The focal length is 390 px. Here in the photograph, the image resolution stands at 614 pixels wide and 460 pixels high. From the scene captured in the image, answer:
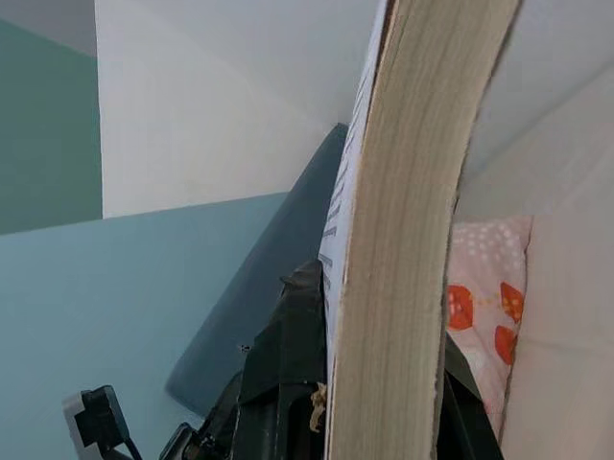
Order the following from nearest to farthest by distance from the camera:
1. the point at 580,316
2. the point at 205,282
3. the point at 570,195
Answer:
the point at 580,316
the point at 570,195
the point at 205,282

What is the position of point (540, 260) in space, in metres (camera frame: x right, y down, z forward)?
(0.415, 0.060, 0.689)

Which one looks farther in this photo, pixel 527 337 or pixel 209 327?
pixel 209 327

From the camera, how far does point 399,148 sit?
63 millimetres

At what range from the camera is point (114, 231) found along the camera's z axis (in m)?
0.906

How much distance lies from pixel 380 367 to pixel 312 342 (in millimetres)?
13

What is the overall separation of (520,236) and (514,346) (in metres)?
0.220

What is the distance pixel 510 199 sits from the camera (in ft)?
2.875

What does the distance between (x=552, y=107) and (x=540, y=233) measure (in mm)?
365

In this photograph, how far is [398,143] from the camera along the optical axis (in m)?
0.063

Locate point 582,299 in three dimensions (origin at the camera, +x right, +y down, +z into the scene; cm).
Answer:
(39.6, 10.5, 55.6)

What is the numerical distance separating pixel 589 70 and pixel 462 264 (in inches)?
20.51

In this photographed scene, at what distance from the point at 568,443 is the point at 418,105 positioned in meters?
0.579

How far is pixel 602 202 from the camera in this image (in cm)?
61.2

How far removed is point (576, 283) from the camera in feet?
1.915

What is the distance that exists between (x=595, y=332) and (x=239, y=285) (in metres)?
0.627

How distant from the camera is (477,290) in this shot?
2.238 ft

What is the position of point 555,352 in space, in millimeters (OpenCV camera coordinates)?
(358, 181, 558)

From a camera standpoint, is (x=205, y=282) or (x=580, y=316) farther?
(x=205, y=282)

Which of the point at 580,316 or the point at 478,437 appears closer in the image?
the point at 478,437

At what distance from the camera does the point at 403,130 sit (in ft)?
0.205

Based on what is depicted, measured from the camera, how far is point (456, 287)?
2.274ft

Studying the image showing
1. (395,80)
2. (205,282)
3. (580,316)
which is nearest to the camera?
(395,80)
